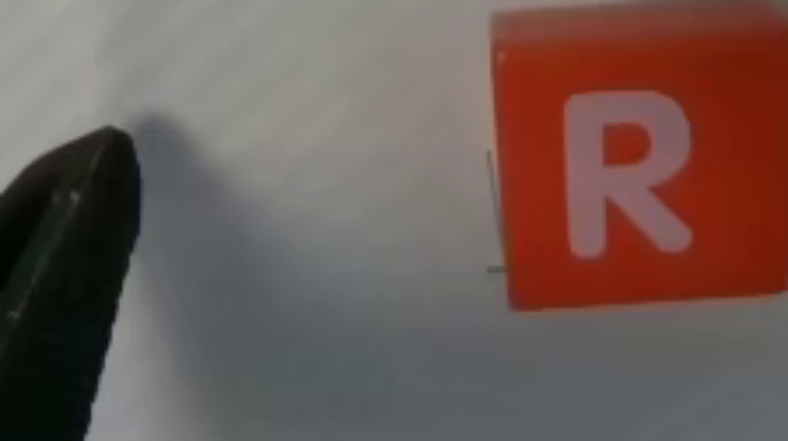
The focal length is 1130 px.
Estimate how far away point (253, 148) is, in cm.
12.9
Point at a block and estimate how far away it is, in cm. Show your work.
Position in the image: (646, 85)
Opposite edges: (640, 6), (659, 299)
Apparent span = √((659 − 640)² + (299 − 6)²) = 294 px
True span ≈ 3.0 cm
Depth = focal length × true span ÷ apparent span = 1130 × 3.0 ÷ 294 = 11.5 cm
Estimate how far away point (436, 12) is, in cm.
12.3
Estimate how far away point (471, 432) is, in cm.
14.2
